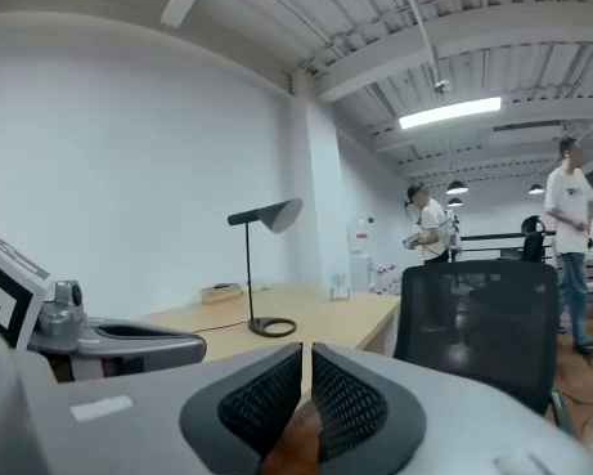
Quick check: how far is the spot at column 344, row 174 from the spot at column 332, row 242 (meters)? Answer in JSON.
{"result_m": 1.30}

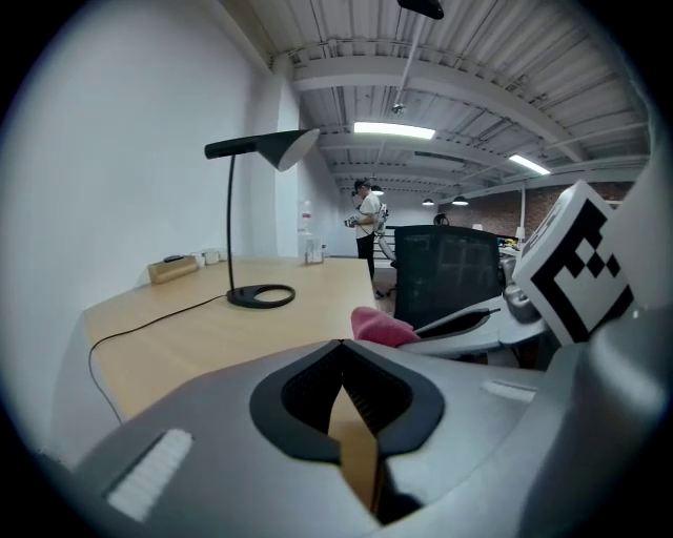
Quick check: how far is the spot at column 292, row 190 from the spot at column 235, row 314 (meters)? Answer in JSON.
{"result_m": 1.57}

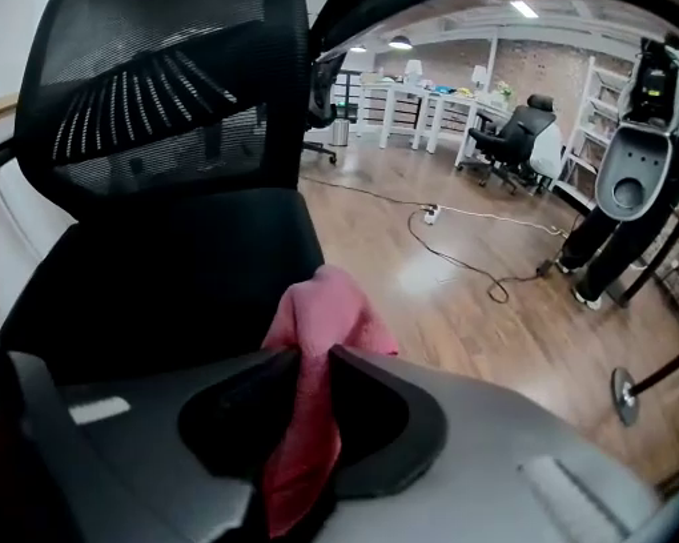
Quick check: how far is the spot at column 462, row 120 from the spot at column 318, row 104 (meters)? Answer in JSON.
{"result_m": 3.18}

